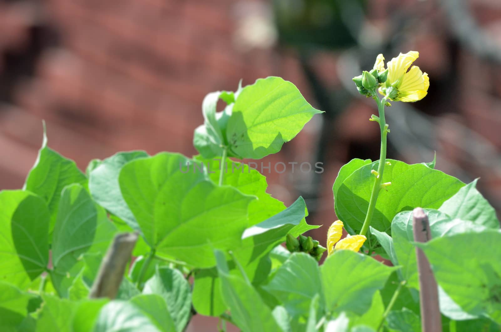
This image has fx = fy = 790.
[INFO] the weathered wooden stake located at [114, 266] width: 0.017 metres
[INFO] the yellow flower located at [404, 78] aperture needed: 0.044 metres
[INFO] depth of the large green leaf located at [183, 208]: 0.607 metres
[INFO] the yellow flower located at [404, 78] range from camera: 0.650 metres
